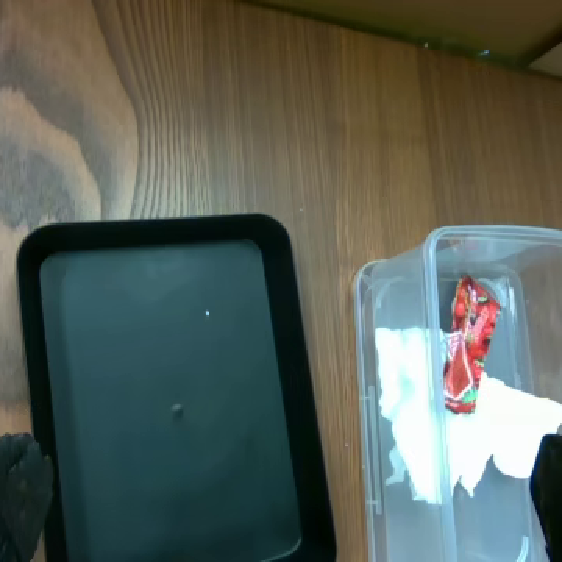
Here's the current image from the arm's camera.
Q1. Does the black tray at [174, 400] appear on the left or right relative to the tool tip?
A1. Left

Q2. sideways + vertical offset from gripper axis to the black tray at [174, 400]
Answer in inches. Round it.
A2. Left by 3 in and down by 7 in

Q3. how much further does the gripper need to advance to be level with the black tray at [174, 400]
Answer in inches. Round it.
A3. Roughly 9 in

